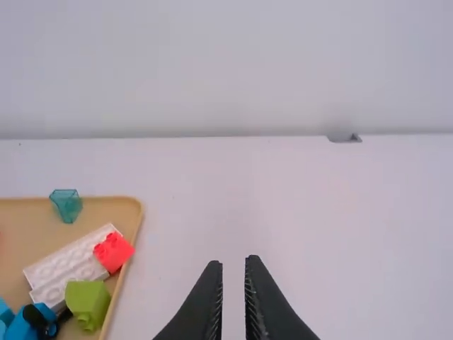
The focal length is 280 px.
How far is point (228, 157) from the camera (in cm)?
49.7
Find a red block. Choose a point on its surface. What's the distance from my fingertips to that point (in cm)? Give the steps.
Where the fingertips would meet: pixel (233, 273), depth ~ 9.5 cm
Red block: pixel (113, 251), depth ~ 29.1 cm
Forward = object depth - fingertip depth = 29.1 - 9.5 = 19.6 cm
Right of the fingertips ~ -12.6 cm
Down from the fingertips ~ 4.9 cm
Straight-line distance = sqrt(forward**2 + right**2 + down**2) = sqrt(19.6**2 + (-12.6)**2 + 4.9**2) = 23.8 cm
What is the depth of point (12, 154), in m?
0.499
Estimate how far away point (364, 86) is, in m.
0.540
